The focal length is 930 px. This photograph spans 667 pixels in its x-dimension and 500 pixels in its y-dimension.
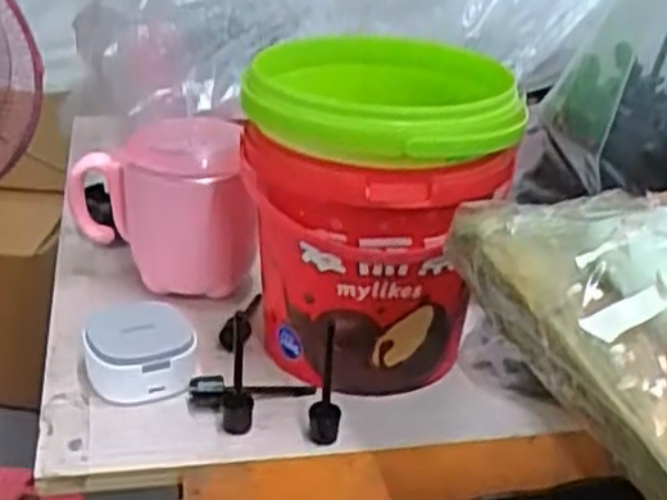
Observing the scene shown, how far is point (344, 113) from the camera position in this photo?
400 mm

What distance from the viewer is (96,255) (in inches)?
22.97

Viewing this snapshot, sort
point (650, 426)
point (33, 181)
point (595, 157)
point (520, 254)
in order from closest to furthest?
point (650, 426) → point (520, 254) → point (595, 157) → point (33, 181)

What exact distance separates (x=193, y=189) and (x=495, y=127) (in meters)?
0.172

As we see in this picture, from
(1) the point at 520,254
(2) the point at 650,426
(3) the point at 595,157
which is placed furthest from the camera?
(3) the point at 595,157

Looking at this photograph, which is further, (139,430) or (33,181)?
(33,181)

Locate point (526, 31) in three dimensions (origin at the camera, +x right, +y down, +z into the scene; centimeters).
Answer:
(11.3, -12.8, 55.1)

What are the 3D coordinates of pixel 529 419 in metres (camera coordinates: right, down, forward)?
(0.099, 0.086, 0.476)

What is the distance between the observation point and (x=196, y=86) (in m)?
0.579

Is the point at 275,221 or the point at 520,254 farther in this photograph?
the point at 275,221

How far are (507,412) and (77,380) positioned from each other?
8.73 inches

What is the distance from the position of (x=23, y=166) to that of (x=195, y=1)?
1.027 m

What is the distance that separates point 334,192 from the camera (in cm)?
41.9

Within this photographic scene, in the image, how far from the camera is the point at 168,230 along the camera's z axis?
56.2cm

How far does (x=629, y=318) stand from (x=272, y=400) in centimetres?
23.3

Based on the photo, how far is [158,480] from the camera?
422mm

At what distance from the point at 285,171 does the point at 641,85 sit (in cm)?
19.8

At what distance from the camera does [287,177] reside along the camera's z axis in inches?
17.19

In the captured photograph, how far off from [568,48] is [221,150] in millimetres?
217

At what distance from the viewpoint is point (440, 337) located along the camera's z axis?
47.4cm

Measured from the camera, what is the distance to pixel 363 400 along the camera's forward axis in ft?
1.555

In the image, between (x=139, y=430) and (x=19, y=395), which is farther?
(x=19, y=395)

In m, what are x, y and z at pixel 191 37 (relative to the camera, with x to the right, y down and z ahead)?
(-0.101, -0.151, 0.661)
